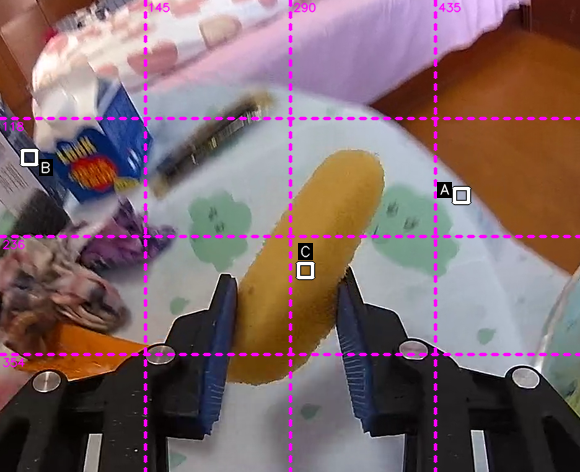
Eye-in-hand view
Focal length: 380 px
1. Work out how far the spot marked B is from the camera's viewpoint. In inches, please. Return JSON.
{"answer_in": 11.2}
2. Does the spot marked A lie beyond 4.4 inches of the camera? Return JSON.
{"answer": true}
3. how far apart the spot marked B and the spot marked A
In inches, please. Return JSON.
{"answer_in": 13.7}
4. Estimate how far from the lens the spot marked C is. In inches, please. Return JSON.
{"answer_in": 4.2}
